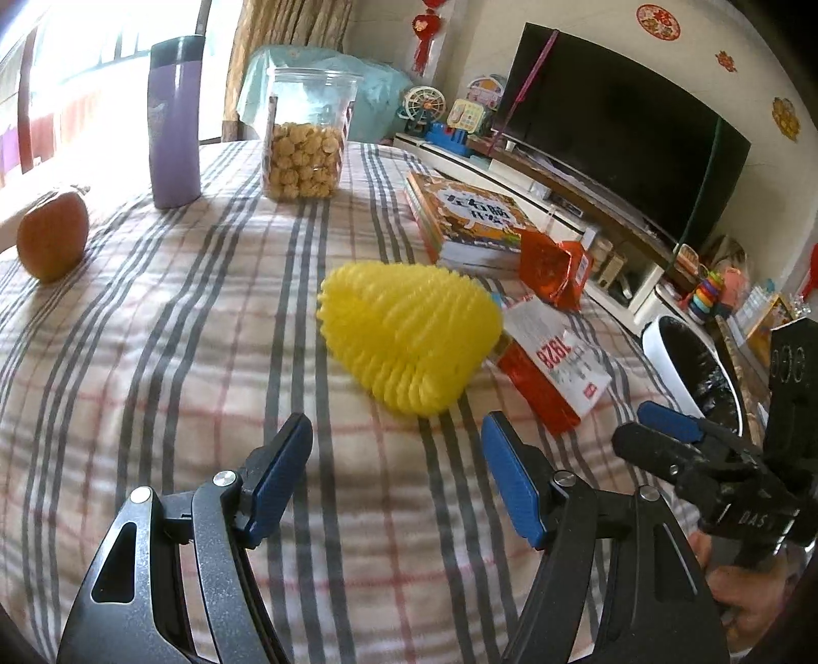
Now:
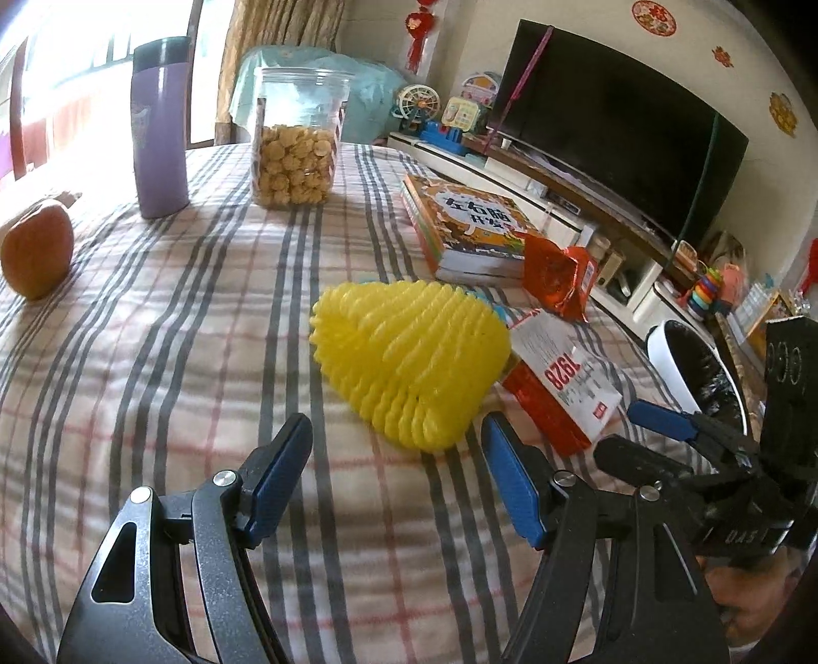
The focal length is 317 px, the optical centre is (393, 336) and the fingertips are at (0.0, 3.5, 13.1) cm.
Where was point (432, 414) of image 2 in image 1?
[427, 378]
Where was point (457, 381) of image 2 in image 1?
[450, 349]
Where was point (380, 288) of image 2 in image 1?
[382, 266]
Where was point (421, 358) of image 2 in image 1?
[417, 324]
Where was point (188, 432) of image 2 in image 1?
[200, 398]
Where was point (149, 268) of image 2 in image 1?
[163, 254]
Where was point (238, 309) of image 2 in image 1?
[249, 291]
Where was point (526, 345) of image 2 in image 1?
[519, 326]
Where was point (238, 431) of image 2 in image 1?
[247, 398]
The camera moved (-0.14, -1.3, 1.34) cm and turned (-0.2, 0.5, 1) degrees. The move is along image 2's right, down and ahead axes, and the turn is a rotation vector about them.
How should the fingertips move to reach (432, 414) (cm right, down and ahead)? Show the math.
In image 1: (427, 378)
Lens distortion: small
Without the rotation = (427, 378) rotated by (0.2, -0.5, -1) degrees = (425, 376)
Parallax in y = 376 - 414 = -38 px
Pixels from centre = 376 - 336 = 40 px
Depth = (focal length * move down - pixels from centre * move ahead) / parallax = (317 * (-1.3) - 40 * 1.34) / (-38) = (-412.1 - 53.6) / (-38) = -465.7 / (-38) = 12.3 cm
Right of the camera = (x - centre x) * depth / focal length = (432 - 393) * 12.3 / 317 = 1.5 cm
Down from the camera = (y - centre y) * depth / focal length = (414 - 336) * 12.3 / 317 = 3.0 cm
From the fingertips = (right, down, depth) - fingertips = (1.5, 3.0, 12.3) - (0.0, 3.5, 13.1) = (1.5, -0.5, -0.8) cm
Would closing now pinch that exact spot? yes
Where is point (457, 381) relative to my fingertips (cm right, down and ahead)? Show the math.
In image 1: (450, 349)
Lens distortion: small
Without the rotation = (450, 349) rotated by (0.2, -0.5, -1) degrees = (447, 347)
Parallax in y = 347 - 381 = -34 px
Pixels from centre = 347 - 336 = 11 px
Depth = (focal length * move down - pixels from centre * move ahead) / parallax = (317 * (-1.3) - 11 * 1.34) / (-34) = (-412.1 - 14.74) / (-34) = -426.84 / (-34) = 12.6 cm
Right of the camera = (x - centre x) * depth / focal length = (457 - 393) * 12.6 / 317 = 2.5 cm
Down from the camera = (y - centre y) * depth / focal length = (381 - 336) * 12.6 / 317 = 1.8 cm
From the fingertips = (right, down, depth) - fingertips = (2.5, 1.8, 12.6) - (0.0, 3.5, 13.1) = (2.5, -1.7, -0.5) cm
Would closing now pinch that exact spot? maybe
